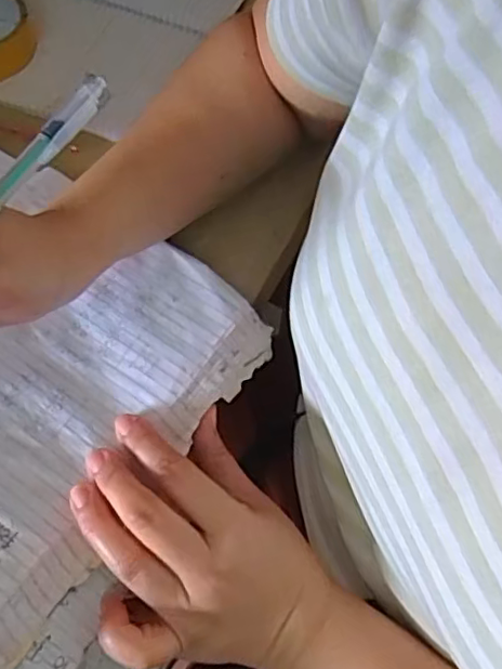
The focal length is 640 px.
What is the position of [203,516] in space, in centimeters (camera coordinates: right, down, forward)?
(-2.3, 8.5, 31.2)

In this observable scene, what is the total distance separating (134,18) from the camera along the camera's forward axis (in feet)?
1.692

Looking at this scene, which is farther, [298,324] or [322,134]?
[322,134]

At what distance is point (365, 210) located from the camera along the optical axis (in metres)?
0.271

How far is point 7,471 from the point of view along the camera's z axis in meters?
0.326

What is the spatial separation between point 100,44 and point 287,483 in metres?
0.370

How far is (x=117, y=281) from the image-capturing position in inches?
15.08

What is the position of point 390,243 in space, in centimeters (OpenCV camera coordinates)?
(5.5, -3.8, 25.8)

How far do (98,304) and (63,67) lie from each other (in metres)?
0.224

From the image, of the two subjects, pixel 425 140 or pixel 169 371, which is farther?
pixel 169 371

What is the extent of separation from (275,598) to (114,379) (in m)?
0.141

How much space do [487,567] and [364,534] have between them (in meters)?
0.126

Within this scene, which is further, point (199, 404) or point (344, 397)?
point (199, 404)

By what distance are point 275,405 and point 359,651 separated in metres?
0.172

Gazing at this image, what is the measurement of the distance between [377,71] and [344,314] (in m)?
0.103

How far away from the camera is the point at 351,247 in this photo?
0.920 ft

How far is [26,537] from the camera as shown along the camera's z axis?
310mm

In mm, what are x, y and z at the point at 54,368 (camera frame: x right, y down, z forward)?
(-109, 17, 356)

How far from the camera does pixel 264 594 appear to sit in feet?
1.063

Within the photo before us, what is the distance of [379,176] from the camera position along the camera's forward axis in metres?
0.264

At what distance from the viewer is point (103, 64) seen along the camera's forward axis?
1.614 feet

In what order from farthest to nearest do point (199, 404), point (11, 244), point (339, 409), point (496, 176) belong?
point (199, 404), point (339, 409), point (11, 244), point (496, 176)

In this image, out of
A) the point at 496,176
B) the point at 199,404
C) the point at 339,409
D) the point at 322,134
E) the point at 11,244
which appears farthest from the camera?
the point at 322,134
